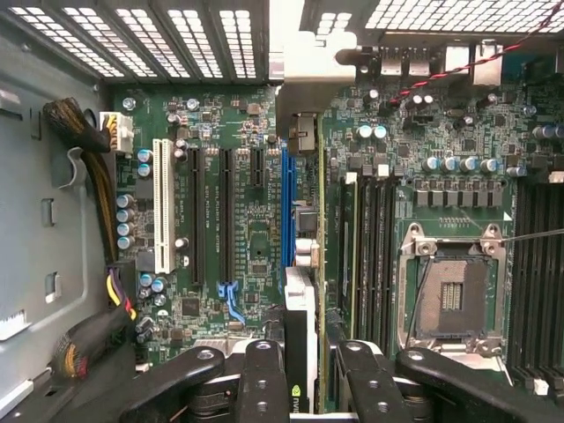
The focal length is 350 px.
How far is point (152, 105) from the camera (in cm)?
22.8
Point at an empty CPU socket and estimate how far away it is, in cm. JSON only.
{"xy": [451, 300], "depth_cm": 24.4}
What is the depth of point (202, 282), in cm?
23.5
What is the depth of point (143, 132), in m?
0.229
